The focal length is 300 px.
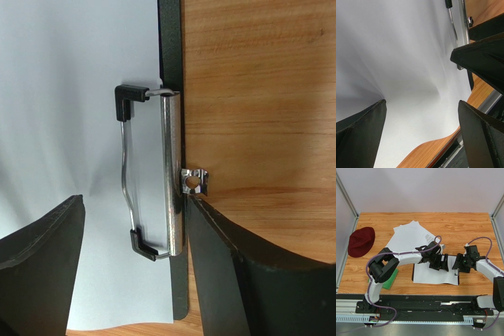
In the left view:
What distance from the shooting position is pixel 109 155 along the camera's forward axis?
155mm

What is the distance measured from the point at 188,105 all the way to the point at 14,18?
9.1cm

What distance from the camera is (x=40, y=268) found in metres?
0.08

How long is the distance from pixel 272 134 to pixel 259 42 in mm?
37

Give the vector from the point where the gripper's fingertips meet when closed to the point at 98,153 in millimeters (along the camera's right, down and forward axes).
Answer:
(-20, -24, 8)

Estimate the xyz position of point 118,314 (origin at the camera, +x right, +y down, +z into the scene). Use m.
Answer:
(-0.038, 0.111, 0.223)

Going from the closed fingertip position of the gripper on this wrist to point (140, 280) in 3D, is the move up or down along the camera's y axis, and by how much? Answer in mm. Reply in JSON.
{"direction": "down", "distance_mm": 57}

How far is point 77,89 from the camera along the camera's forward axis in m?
0.14

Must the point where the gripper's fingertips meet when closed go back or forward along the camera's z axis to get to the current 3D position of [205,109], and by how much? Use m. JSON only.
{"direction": "back", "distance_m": 0.018}

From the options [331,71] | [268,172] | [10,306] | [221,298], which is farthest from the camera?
[268,172]

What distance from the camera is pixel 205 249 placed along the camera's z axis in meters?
0.11

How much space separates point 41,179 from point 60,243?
8.8cm

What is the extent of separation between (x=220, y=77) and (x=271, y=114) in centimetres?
2.5

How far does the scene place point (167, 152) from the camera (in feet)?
0.45

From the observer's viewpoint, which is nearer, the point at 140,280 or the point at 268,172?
the point at 268,172

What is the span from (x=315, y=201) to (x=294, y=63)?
60 millimetres

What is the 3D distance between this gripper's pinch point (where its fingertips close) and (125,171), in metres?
0.02

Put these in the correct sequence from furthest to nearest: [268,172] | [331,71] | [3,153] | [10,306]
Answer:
[3,153], [268,172], [331,71], [10,306]

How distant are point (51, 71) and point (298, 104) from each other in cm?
11.0

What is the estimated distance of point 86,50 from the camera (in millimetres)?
131

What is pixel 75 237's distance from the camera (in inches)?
4.91

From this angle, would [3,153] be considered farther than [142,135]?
Yes

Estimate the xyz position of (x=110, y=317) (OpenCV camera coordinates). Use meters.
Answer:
(-0.045, 0.116, 0.229)

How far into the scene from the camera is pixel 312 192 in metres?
0.14

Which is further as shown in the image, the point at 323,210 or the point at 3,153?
the point at 3,153

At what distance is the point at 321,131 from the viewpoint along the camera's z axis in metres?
0.12

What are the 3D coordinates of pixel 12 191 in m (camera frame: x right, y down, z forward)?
(-0.104, 0.016, 0.191)
